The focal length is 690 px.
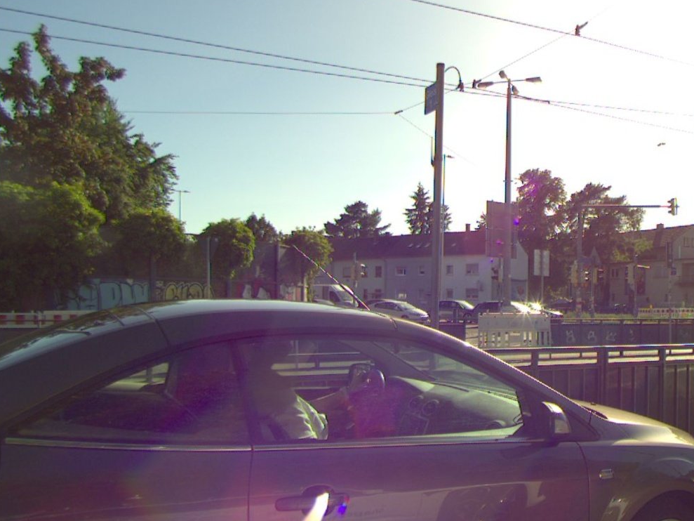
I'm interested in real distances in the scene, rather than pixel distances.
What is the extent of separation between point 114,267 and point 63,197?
2.58 m

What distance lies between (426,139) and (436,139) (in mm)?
227

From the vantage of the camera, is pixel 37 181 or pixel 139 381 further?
pixel 37 181

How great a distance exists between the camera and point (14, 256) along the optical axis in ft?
70.5

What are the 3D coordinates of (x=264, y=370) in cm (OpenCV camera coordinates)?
(-35, 47, 313)

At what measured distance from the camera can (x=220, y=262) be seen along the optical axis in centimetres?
2572

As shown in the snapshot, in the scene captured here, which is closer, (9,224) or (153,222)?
(9,224)

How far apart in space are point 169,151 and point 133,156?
8.63ft

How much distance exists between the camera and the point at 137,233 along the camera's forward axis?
23.1 meters

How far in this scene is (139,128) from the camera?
50838 mm

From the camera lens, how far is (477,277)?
7708 centimetres

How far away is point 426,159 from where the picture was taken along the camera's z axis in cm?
515

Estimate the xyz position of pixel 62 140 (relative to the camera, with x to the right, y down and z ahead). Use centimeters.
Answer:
(-990, -404, 2689)

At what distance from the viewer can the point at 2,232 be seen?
68.9ft

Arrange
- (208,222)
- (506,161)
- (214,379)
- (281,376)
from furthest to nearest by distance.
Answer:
(506,161) → (208,222) → (281,376) → (214,379)

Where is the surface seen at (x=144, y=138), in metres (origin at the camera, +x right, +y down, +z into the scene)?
(-13.25, -7.76, 49.83)

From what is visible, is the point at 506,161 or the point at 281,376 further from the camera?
the point at 506,161

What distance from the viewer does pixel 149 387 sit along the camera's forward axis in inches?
136

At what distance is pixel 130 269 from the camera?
23559mm

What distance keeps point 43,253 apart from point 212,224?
216 inches

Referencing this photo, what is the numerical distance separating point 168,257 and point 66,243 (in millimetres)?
3162

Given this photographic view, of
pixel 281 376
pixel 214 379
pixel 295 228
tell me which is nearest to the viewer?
pixel 214 379

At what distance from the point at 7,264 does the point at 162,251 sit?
431cm
